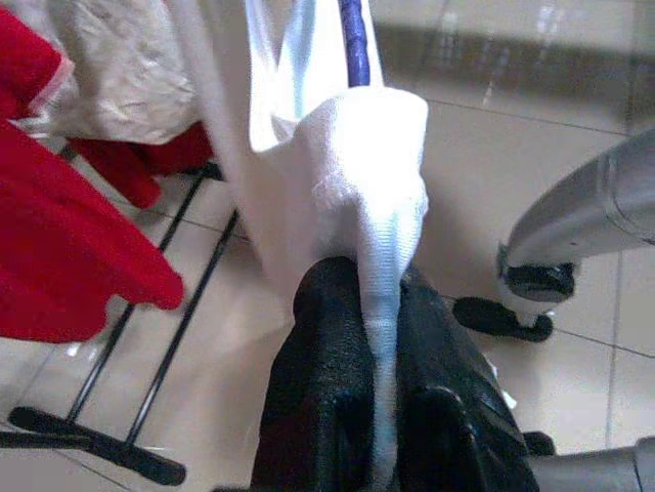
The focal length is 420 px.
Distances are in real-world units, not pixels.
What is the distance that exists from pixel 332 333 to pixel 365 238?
0.054ft

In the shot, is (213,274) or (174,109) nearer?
(174,109)

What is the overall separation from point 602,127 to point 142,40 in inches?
40.27

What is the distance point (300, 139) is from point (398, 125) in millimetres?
24

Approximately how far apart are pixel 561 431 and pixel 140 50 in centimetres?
90.2

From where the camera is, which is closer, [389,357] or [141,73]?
[389,357]

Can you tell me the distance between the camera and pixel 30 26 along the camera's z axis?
428 millimetres

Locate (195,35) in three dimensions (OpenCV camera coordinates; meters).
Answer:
(-0.059, -0.091, 0.177)

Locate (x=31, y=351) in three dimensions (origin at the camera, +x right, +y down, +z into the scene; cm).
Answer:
(-65.3, 22.6, 88.6)

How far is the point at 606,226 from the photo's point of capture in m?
0.384

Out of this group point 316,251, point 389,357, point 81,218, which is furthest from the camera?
point 81,218

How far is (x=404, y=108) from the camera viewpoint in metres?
0.078

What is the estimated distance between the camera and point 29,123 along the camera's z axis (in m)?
0.414

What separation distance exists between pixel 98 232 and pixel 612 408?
2.952ft

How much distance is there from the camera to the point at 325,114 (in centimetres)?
8.0

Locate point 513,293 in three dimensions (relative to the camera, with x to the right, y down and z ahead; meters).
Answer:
(0.251, 0.065, 0.572)

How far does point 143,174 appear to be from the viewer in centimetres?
80.9

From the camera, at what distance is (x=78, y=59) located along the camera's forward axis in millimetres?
512

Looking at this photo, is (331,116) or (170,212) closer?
(331,116)

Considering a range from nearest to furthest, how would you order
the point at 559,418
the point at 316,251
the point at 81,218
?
the point at 316,251 < the point at 81,218 < the point at 559,418

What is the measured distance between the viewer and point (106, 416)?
80.6cm

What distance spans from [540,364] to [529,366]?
0.022m

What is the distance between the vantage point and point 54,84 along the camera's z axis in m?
0.377
